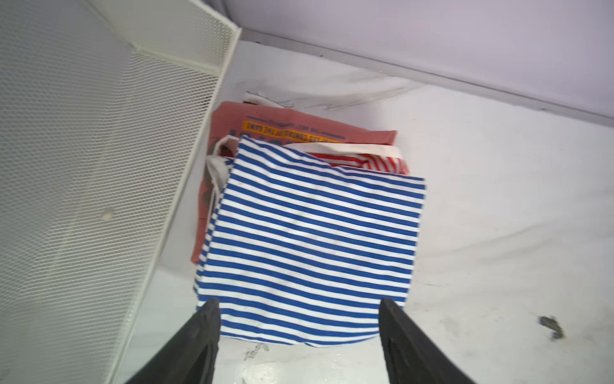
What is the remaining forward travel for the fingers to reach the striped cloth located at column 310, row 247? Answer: 11.4 centimetres.
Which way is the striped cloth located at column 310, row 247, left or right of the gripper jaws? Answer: Right.
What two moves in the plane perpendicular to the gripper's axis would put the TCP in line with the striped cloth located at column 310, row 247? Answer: Right: 1.1 centimetres and down: 6.3 centimetres.
